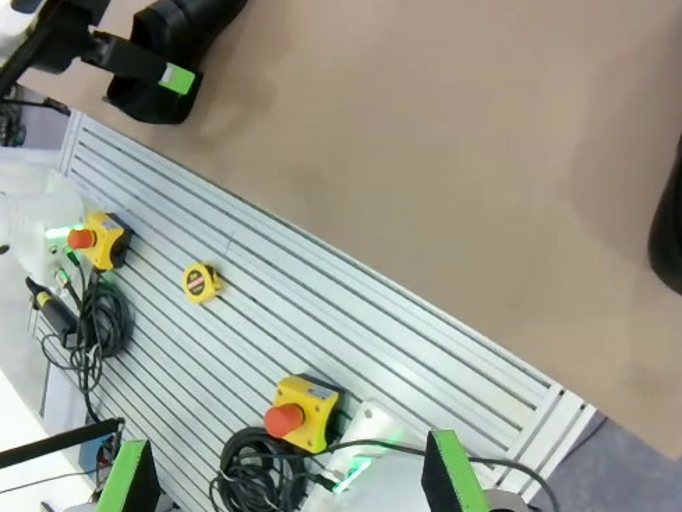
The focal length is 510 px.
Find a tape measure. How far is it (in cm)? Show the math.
Location: (200, 282)
Edge pixels: (188, 266), (213, 299)
Size in the image = √((213 − 188)² + (299 − 266)²) = 41 px
Actual size ≈ 6.5 cm
Depth = focal length × actual size ÷ size in the image = 510 × 6.5 ÷ 41 = 80.9 cm
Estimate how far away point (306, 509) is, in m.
0.699
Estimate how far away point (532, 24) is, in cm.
34.4
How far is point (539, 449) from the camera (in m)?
0.513
